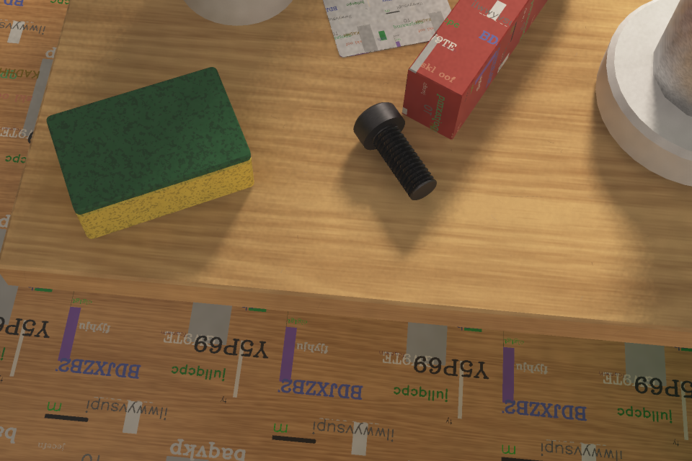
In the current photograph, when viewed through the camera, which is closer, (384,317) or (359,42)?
(384,317)

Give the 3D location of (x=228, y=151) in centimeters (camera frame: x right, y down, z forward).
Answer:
(-7.0, -4.7, 58.0)

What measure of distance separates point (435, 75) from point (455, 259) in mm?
114

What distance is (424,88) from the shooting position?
23.79 inches

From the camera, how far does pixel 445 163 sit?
0.627 m

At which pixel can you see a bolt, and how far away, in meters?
(394, 148), 0.604 meters

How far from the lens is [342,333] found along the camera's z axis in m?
1.323

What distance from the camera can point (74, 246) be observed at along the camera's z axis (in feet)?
1.947

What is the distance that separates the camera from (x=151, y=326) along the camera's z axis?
132.0 cm

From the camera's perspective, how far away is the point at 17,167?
1425 mm

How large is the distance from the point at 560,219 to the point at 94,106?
29.8cm

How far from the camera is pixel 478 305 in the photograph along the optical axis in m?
0.583

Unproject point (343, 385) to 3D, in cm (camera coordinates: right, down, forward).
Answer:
(-0.3, 20.6, 129.1)

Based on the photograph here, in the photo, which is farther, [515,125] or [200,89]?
[515,125]

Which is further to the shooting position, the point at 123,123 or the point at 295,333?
the point at 295,333

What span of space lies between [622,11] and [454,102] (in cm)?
17.3

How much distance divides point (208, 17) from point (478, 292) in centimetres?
26.8

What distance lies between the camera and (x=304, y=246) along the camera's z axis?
0.598 meters
